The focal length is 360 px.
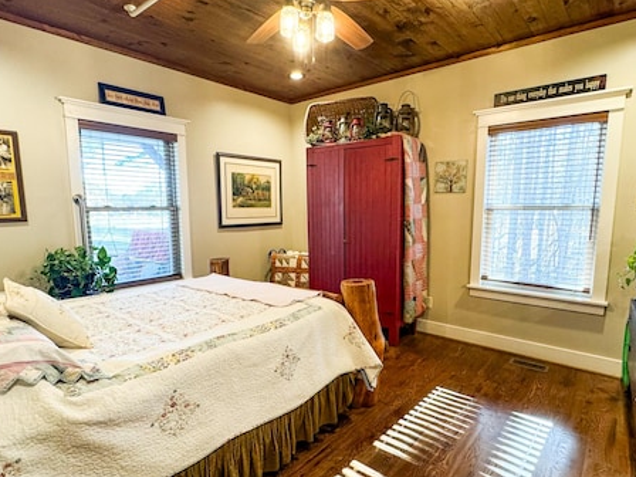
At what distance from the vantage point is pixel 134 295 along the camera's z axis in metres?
2.52

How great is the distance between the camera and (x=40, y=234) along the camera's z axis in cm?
272

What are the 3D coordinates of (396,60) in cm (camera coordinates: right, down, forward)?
(72, -162, 336)

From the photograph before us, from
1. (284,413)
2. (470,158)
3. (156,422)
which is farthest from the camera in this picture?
(470,158)

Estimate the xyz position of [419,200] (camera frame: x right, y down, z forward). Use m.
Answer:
(0.97, -0.34, 3.42)

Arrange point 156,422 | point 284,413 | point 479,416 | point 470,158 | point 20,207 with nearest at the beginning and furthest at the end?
point 156,422, point 284,413, point 479,416, point 20,207, point 470,158

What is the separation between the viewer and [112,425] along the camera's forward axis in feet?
3.78

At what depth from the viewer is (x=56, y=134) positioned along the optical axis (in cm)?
278

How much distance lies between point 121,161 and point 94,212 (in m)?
0.50

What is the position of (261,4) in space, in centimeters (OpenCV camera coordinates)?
(-37, -152, 244)

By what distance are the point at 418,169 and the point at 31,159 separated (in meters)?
3.14

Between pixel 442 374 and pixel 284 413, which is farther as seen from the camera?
pixel 442 374

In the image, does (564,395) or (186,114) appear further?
(186,114)

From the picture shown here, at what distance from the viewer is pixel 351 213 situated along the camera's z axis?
3.51 m

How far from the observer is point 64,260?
264 centimetres

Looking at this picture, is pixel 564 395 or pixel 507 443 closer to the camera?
pixel 507 443

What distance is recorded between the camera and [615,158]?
8.66 feet

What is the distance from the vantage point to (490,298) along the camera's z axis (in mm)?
3270

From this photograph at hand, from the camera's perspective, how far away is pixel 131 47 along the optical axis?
3095mm

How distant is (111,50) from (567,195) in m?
3.89

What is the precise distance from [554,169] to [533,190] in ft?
0.72

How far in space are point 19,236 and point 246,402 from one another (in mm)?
2264

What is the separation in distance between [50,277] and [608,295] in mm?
4188
